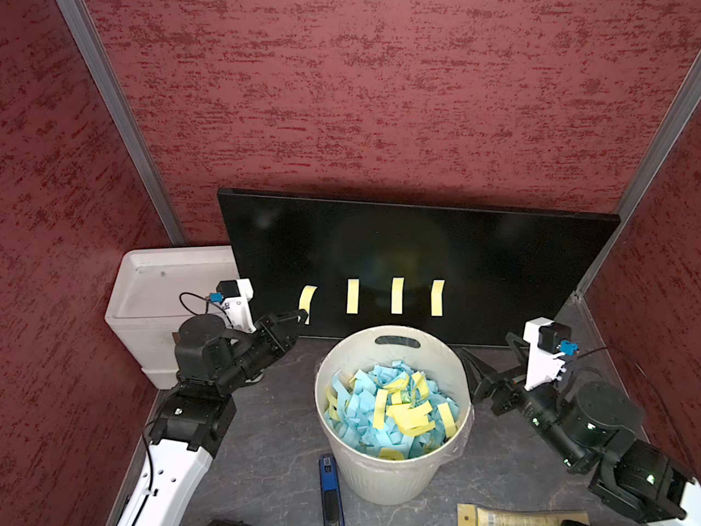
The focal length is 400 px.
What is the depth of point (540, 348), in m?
0.504
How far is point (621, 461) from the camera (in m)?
0.454
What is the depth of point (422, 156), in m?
0.944
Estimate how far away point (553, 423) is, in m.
0.503
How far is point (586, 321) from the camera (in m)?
1.204
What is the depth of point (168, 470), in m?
0.455
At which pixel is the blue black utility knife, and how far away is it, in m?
(329, 478), 0.830 m
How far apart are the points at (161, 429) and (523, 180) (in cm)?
94.6
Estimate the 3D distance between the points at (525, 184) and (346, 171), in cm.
45.2
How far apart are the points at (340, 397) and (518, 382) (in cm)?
36.2
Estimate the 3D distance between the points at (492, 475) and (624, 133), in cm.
82.8
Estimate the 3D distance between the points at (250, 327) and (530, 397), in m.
0.409
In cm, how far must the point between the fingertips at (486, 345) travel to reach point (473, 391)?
8.5
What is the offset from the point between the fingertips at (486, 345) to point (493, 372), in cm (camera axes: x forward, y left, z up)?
-8.5, 1.5, -3.1
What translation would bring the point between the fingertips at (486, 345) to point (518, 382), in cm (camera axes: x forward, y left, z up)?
-9.3, -1.5, -4.3
